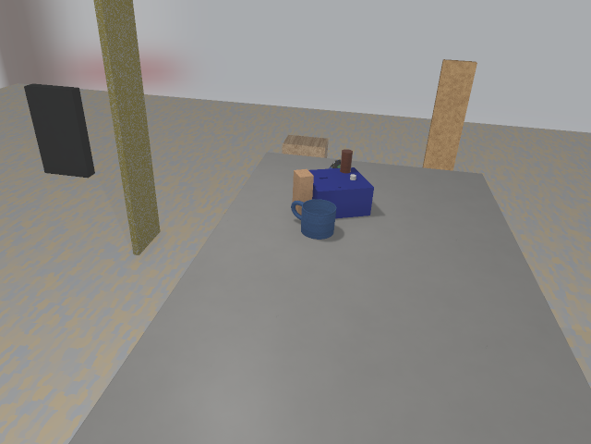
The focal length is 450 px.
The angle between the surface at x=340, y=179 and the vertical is 90°.
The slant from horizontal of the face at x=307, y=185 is 90°.
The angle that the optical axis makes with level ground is 29°.
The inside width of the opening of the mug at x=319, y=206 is 6.9 cm.
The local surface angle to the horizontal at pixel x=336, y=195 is 90°.
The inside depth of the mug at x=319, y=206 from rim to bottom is 5.4 cm.
